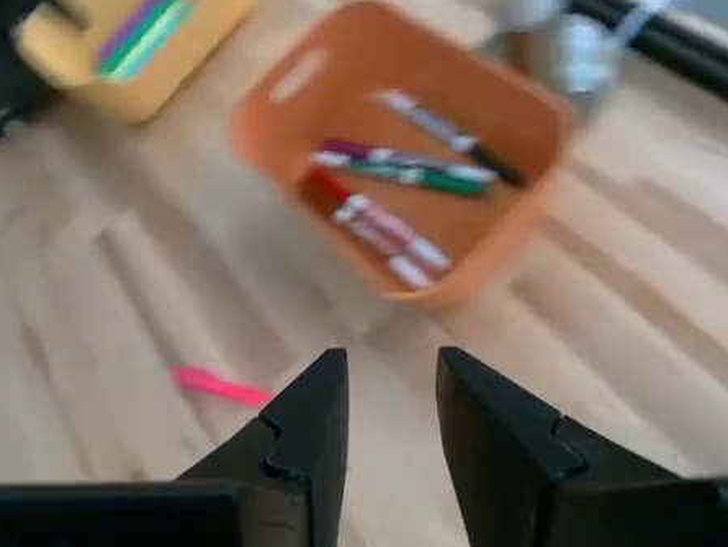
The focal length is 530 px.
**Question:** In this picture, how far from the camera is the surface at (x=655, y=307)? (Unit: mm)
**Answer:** approximately 316 mm

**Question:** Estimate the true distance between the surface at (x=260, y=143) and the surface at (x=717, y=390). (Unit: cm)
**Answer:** approximately 32.6 cm

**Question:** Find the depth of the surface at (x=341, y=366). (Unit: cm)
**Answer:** approximately 9.7 cm

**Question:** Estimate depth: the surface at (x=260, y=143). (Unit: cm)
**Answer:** approximately 38.7 cm

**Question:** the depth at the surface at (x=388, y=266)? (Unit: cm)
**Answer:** approximately 36.8 cm

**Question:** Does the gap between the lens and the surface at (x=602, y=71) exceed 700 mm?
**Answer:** no

